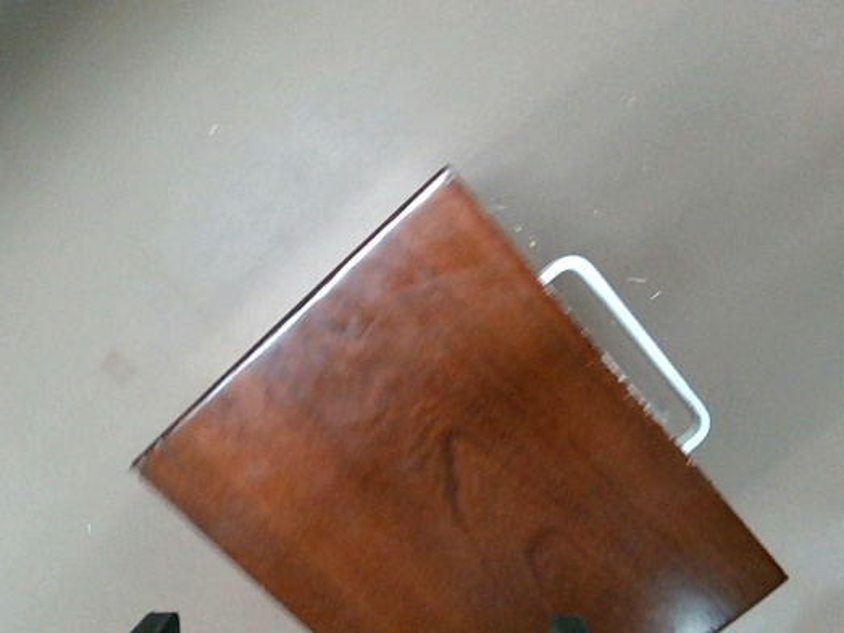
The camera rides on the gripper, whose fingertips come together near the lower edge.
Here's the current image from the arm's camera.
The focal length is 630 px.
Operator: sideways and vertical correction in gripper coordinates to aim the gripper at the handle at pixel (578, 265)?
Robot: Right: 12.3 centimeters / up: 12.4 centimeters.
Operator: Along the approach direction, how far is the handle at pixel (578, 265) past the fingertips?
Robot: 25.4 centimeters.
